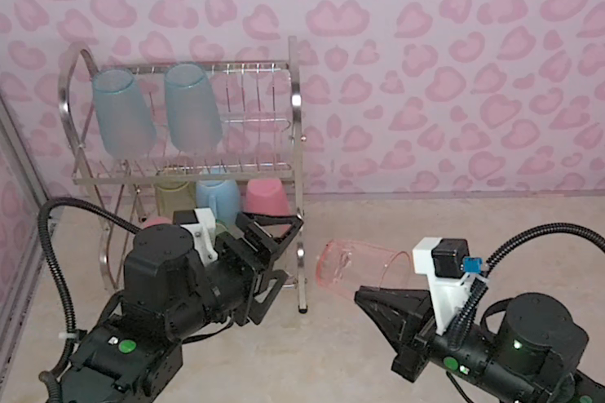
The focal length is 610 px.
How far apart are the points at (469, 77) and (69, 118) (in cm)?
66.4
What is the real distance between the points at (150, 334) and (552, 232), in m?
0.394
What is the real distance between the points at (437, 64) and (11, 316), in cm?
87.7
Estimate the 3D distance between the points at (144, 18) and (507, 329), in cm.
75.5
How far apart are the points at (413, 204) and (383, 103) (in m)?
0.228
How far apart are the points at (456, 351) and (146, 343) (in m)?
0.300
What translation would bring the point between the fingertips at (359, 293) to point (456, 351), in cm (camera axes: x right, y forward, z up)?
8.8, -7.4, -5.2
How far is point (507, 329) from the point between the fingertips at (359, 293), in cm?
18.3
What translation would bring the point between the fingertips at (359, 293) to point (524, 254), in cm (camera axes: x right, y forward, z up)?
14.4, -10.8, 4.3
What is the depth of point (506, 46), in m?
1.020
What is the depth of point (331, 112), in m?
1.114
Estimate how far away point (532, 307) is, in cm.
54.5
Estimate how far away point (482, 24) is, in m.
0.992
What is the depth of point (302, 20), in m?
0.990
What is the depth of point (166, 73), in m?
0.852
